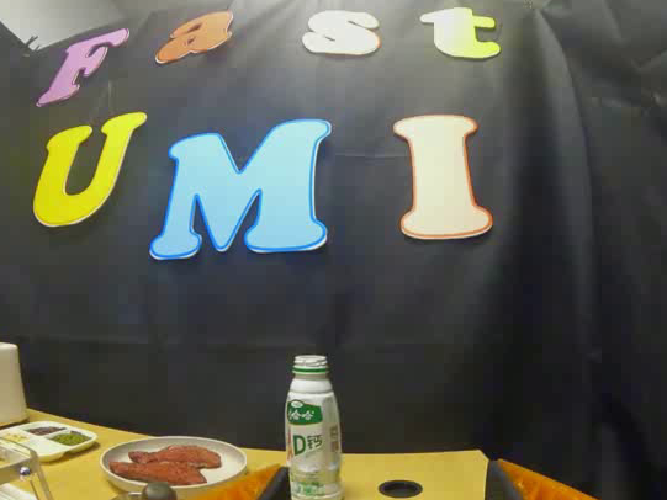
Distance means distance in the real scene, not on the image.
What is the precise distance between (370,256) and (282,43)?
67.2 cm

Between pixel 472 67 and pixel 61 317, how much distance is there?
1106 millimetres

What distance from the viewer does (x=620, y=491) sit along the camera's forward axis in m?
0.38

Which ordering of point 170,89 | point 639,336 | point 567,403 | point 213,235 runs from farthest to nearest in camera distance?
1. point 170,89
2. point 213,235
3. point 567,403
4. point 639,336

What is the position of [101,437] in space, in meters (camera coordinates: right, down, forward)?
(-0.434, 0.352, 0.562)

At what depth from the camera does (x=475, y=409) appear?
2.012 ft

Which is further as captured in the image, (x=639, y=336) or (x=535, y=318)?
(x=535, y=318)

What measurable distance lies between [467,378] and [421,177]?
1.407 feet

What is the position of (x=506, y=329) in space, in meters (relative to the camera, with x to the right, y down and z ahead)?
(0.298, 0.154, 0.641)

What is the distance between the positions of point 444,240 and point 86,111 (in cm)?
99.5

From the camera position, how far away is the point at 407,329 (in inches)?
26.24

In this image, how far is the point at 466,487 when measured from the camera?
0.39 metres

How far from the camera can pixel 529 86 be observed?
0.74 m

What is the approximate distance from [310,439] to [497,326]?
41.7 cm

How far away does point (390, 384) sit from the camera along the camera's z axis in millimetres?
642

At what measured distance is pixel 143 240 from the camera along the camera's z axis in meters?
0.76

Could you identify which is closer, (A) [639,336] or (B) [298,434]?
(B) [298,434]

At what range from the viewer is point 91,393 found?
675 millimetres

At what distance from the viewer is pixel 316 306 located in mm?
694

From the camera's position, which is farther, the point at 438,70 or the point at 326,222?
the point at 438,70

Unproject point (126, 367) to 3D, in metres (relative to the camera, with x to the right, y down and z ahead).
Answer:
(-0.416, 0.241, 0.689)

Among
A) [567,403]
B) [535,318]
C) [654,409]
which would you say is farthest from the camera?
[535,318]

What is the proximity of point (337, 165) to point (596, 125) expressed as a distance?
1.602ft
